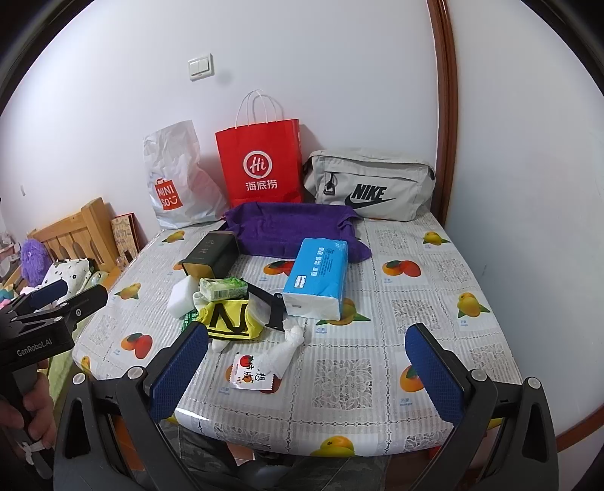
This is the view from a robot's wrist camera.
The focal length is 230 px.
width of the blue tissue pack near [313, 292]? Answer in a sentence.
Width-wise, the blue tissue pack near [313, 292] comes in at 3.5 inches.
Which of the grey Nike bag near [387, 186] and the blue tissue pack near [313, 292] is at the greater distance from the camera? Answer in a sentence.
Depth comparison of the grey Nike bag near [387, 186] and the blue tissue pack near [313, 292]: the farther is the grey Nike bag.
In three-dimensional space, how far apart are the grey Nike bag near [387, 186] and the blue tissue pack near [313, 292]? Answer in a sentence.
From the grey Nike bag near [387, 186] to the blue tissue pack near [313, 292] it is 15.6 inches.
